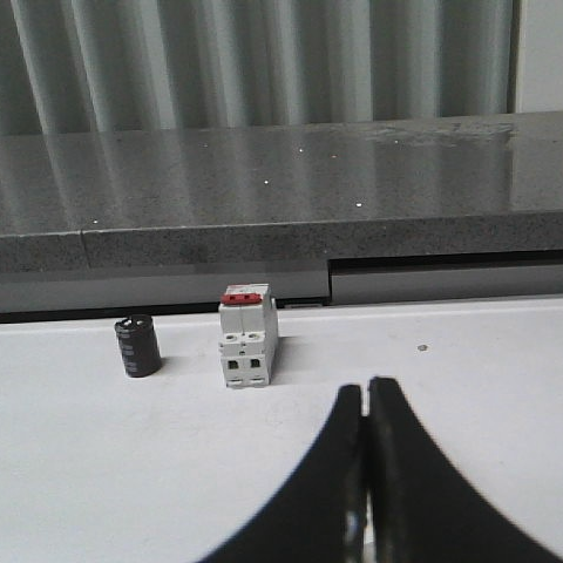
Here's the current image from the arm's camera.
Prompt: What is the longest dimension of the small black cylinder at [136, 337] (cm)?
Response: close to 5.2 centimetres

